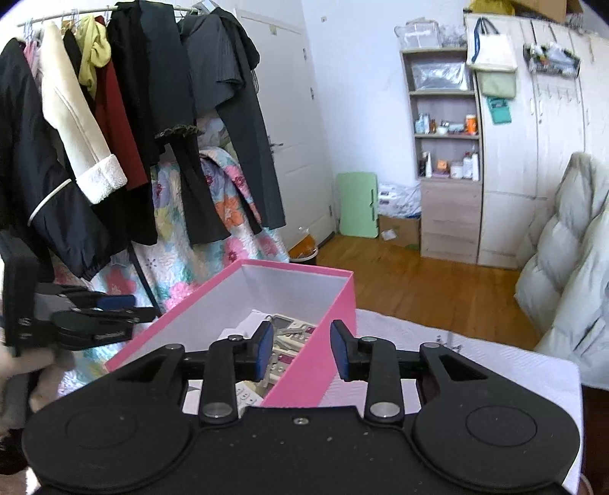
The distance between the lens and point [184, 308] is 0.38 m.
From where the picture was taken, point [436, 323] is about 1.40 m away.
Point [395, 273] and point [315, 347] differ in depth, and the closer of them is point [315, 347].
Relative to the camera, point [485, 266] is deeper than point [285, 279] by 1.31 m.
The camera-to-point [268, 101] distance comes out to 1.70 m.
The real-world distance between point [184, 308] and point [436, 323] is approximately 1.40 m.
